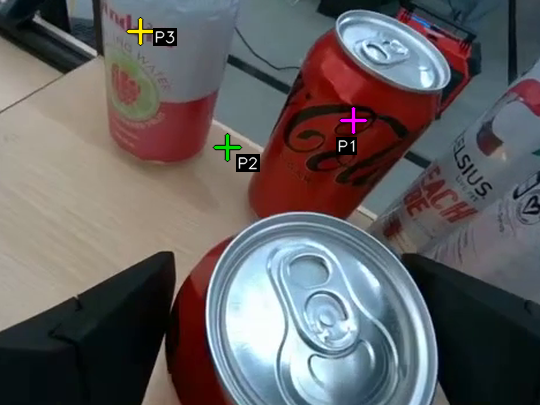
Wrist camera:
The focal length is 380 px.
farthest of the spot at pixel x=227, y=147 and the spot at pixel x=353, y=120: spot at pixel x=227, y=147
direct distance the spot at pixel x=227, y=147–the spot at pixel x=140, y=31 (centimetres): 11
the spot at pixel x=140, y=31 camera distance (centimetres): 16
